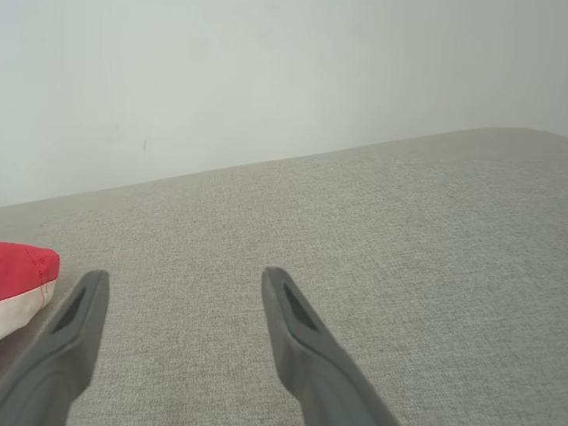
From the viewpoint of this photo, the surface at column 301, row 127 is 23.6 inches away.
Looking at the surface at column 442, row 266 and the surface at column 543, row 407, the camera sits closer to the surface at column 543, row 407.
Comparing the surface at column 377, row 325 and the surface at column 382, row 266, the more distant object is the surface at column 382, row 266.
The surface at column 281, row 178 lies at roughly 15.2 inches from the camera.
The distance between the camera and the surface at column 106, row 45 comes out to 20.2 inches.
The vector from the surface at column 382, row 266 to the surface at column 442, row 266 has a length of 1.3 inches.
